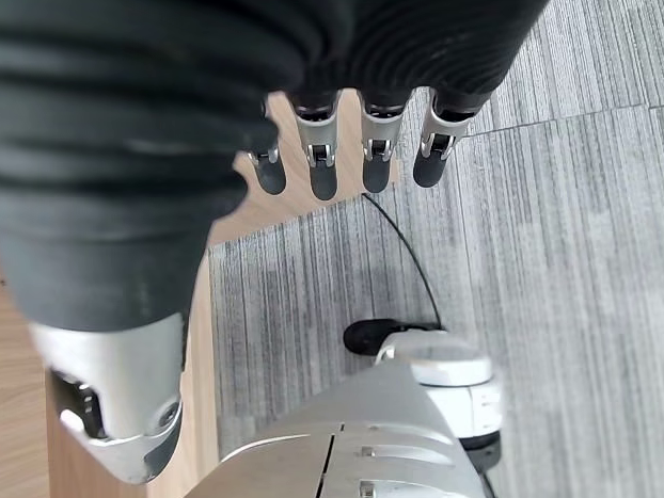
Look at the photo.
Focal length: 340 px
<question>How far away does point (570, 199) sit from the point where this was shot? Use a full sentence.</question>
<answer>Looking through the camera, point (570, 199) is about 60.2 cm away.</answer>
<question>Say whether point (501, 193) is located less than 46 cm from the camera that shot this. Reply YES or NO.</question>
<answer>NO</answer>
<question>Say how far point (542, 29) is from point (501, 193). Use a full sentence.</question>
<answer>The real-world distance between point (542, 29) and point (501, 193) is approximately 30.2 cm.</answer>
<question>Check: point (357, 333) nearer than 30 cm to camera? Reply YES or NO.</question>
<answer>NO</answer>
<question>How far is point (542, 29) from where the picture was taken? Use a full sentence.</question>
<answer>The depth at point (542, 29) is 63.5 cm.</answer>
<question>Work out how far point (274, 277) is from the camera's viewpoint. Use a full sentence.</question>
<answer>The picture puts point (274, 277) at a depth of 67.1 cm.</answer>
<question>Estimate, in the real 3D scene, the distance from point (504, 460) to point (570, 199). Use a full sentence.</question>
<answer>Measured point to point, point (504, 460) and point (570, 199) are 45.5 cm apart.</answer>
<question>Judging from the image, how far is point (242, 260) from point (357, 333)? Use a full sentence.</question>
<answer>From point (242, 260) to point (357, 333) it is 27.7 cm.</answer>
